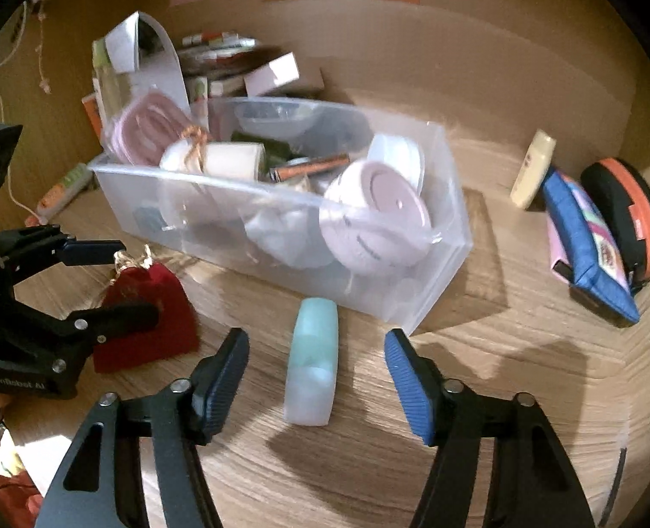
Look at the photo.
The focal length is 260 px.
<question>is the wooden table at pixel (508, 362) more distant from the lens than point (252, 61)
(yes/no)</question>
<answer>No.</answer>
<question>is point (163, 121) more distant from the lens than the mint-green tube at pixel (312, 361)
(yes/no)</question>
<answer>Yes.</answer>
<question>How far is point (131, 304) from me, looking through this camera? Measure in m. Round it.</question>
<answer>0.11 meters.</answer>
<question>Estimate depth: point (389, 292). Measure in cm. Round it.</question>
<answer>13 centimeters.</answer>
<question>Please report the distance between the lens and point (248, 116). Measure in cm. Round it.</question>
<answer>25 centimeters.</answer>
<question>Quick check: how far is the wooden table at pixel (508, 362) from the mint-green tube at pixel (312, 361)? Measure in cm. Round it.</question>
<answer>13 centimeters.</answer>
